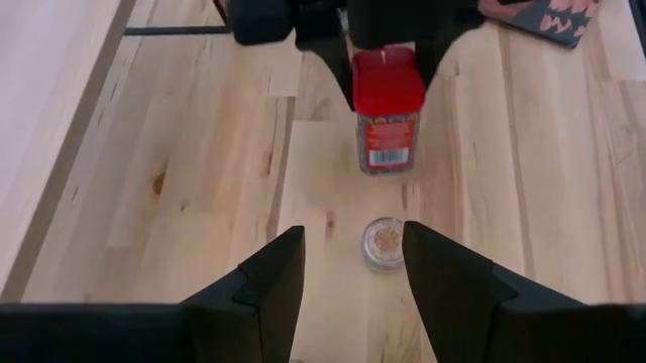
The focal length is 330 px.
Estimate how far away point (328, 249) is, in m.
0.303
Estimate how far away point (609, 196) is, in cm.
29.3
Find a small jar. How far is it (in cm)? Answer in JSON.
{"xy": [389, 90], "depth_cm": 22.1}
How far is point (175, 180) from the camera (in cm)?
34.5
